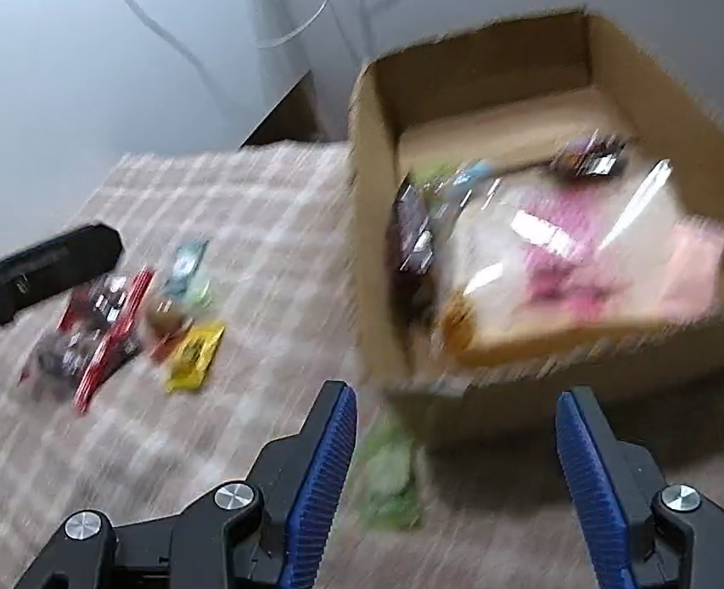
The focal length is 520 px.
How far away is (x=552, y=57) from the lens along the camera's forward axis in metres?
0.324

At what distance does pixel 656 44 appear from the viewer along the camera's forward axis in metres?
0.544

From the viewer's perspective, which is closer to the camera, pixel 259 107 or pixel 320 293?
pixel 320 293

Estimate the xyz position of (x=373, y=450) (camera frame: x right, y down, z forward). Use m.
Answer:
(0.004, 0.068, 0.223)

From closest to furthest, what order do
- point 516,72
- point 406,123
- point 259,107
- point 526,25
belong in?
point 526,25, point 516,72, point 406,123, point 259,107

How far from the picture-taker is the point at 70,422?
30.2 centimetres

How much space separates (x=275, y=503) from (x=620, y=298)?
0.153 m

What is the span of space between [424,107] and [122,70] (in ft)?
1.334

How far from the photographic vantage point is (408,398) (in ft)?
0.556

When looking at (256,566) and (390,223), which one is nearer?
(256,566)

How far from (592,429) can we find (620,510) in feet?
0.085

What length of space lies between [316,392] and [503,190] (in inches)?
5.21

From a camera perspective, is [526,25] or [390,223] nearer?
[390,223]

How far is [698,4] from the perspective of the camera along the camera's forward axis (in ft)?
1.553

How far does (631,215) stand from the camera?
0.195 m

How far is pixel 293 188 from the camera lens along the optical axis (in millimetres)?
375

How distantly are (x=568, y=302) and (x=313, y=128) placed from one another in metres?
0.819

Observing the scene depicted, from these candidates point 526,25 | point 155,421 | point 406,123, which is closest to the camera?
point 155,421

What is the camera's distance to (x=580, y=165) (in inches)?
8.78

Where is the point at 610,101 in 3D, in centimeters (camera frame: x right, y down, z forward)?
(16.5, -13.1, 30.7)

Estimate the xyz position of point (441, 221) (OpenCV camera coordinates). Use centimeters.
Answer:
(3.7, -3.4, 24.2)

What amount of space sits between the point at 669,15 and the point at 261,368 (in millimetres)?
625

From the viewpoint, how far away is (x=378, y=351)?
19.6 centimetres
